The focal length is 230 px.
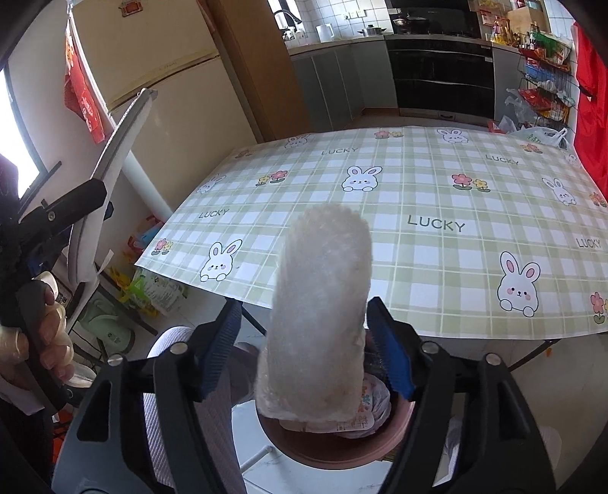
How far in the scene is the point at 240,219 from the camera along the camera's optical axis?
0.467 m

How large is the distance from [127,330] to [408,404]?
1.283 m

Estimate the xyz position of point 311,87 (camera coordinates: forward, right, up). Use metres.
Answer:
(1.198, 0.044, 0.948)

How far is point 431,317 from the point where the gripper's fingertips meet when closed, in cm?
18.1

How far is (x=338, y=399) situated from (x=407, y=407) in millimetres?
274

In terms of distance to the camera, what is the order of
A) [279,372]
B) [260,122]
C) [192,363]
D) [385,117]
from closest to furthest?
[192,363]
[279,372]
[260,122]
[385,117]

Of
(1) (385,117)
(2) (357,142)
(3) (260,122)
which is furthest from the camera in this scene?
(1) (385,117)

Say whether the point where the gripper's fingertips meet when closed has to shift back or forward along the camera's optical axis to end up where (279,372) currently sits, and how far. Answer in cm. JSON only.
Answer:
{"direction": "back", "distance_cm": 2.1}

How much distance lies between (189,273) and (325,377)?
376mm

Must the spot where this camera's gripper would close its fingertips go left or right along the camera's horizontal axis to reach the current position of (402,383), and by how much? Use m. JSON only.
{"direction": "right", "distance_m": 0.034}

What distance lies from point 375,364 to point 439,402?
0.402 metres

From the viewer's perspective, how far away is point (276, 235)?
399 millimetres

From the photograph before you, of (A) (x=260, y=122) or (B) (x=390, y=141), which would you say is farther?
(A) (x=260, y=122)

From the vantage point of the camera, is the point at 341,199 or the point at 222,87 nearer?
the point at 341,199

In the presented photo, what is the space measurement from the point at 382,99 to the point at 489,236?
2.038 m

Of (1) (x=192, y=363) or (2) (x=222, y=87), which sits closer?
(1) (x=192, y=363)

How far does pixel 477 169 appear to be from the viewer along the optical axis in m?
0.367

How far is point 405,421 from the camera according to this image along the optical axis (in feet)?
0.774

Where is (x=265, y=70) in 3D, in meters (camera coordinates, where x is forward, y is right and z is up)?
(0.777, -0.164, 0.724)

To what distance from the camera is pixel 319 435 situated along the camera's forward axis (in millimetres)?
304

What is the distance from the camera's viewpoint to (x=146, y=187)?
713 millimetres

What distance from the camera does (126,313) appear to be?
80.8 centimetres

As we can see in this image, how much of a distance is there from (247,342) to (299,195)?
61.5 cm

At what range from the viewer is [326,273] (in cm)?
11.5

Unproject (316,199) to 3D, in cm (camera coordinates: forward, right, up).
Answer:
(43.6, 2.3, 8.3)

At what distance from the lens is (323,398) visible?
0.340ft

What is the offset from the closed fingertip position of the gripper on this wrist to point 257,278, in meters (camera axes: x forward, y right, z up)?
(0.218, -0.073, -0.016)
